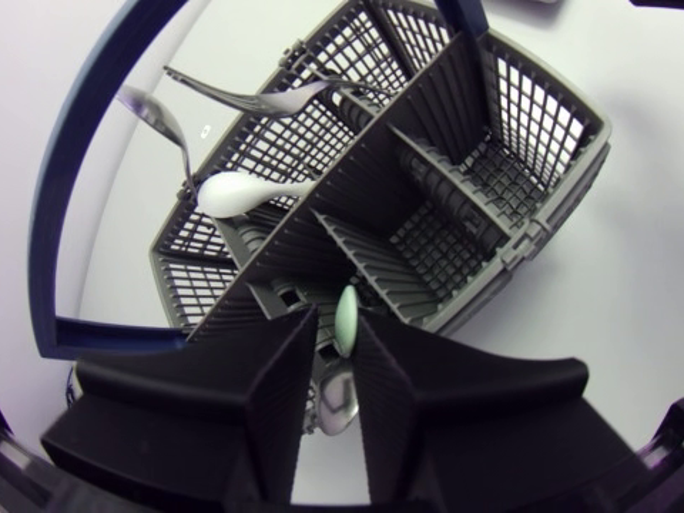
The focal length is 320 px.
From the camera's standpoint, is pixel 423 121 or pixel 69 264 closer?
pixel 423 121

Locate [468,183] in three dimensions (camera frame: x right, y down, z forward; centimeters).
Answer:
(5.0, -2.8, 11.8)

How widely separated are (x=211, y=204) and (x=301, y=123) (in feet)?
0.25

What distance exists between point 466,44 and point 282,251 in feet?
0.42

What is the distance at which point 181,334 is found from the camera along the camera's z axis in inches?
6.59

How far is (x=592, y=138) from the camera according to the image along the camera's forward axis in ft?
0.29

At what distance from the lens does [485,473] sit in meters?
0.03

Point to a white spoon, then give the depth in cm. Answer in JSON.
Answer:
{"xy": [240, 193], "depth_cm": 17.2}

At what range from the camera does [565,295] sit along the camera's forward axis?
0.18 metres

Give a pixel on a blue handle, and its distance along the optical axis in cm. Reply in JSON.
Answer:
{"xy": [59, 183], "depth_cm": 5.4}

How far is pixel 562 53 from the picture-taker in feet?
0.59

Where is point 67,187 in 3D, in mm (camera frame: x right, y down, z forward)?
(-68, -16, 57)

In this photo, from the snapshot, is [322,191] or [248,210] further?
[248,210]

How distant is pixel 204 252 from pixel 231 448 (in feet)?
0.71

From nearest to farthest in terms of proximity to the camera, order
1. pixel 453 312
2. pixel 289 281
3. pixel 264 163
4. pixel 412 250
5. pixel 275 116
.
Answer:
pixel 453 312 → pixel 275 116 → pixel 289 281 → pixel 264 163 → pixel 412 250

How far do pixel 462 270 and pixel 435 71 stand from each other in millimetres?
132

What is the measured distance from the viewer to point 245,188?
17.3 centimetres

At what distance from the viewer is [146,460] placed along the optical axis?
30 mm

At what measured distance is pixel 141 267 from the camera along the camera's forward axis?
41.5 centimetres
